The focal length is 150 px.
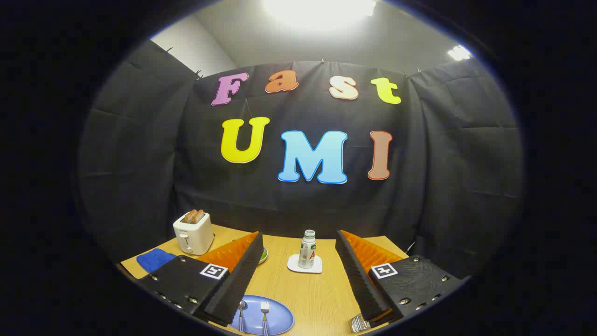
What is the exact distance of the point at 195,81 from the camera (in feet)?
2.463

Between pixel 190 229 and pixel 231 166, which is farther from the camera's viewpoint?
pixel 231 166

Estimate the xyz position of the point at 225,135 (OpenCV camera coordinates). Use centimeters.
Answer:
(-42.5, -24.7, 75.4)

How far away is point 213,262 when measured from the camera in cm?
7.3

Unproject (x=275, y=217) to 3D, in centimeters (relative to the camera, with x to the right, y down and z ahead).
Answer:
(-13.2, 25.6, 75.7)

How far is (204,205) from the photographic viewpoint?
2.569 ft

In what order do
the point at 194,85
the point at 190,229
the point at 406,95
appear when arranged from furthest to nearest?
the point at 194,85, the point at 406,95, the point at 190,229

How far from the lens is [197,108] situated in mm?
761

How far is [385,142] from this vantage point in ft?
2.304

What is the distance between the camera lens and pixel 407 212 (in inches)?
27.20

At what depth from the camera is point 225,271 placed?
6.2 cm

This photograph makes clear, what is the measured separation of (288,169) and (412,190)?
690 millimetres

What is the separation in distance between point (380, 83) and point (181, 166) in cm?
141.1

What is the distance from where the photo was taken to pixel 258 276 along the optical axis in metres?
0.391

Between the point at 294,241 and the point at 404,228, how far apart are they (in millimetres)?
646

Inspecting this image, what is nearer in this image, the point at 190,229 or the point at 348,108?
the point at 190,229

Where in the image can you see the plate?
(280,317)

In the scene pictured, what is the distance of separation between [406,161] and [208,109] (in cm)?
122.3
